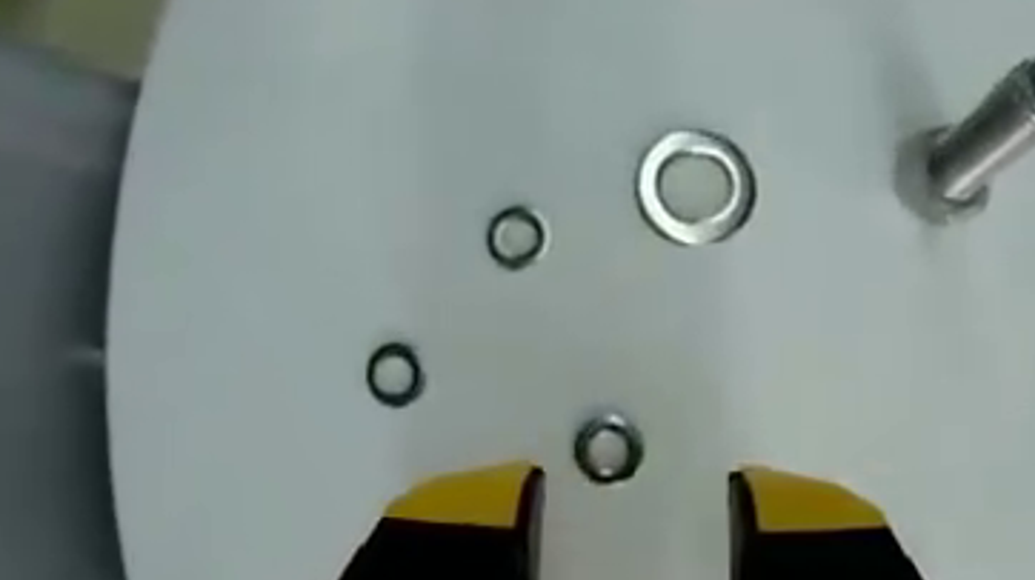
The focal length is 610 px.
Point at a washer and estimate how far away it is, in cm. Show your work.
Pixel: (687, 141)
Edge pixels: (639, 188), (753, 188)
Size in pixels = 753 - 639 = 114 px
Real size ≈ 3.4 cm
Depth = focal length · real size / size in pixels = 610 · 3.4 / 114 = 18.2 cm
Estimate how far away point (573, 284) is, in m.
0.172
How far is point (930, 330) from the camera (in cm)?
16.5
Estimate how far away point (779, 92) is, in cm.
18.9
